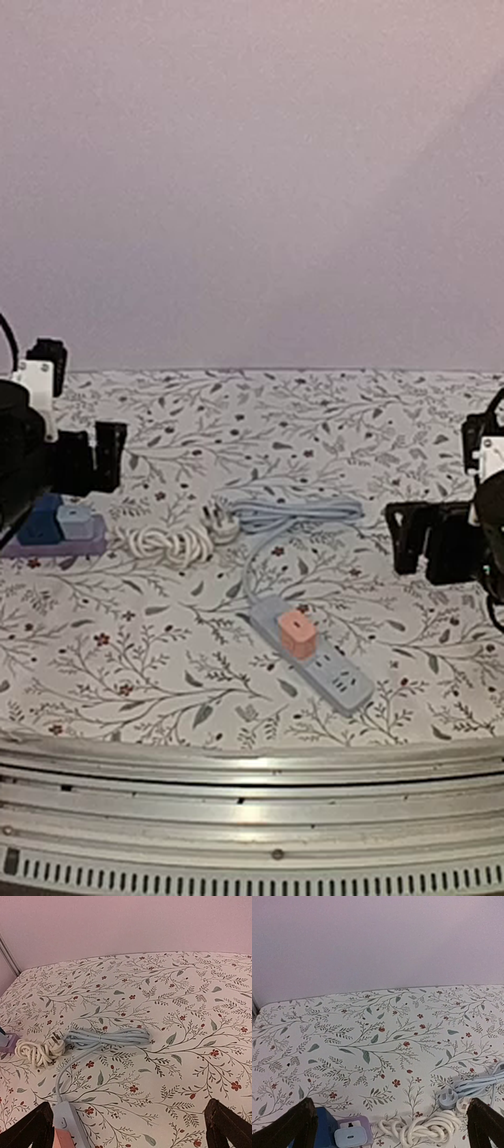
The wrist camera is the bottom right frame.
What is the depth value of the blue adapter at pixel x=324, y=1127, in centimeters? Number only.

19.9

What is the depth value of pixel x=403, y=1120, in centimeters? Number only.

28.8

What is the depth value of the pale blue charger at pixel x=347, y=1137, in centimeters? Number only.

20.3

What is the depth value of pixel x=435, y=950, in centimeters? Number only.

50.1

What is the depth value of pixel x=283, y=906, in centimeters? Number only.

34.9

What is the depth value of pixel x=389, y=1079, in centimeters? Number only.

35.2

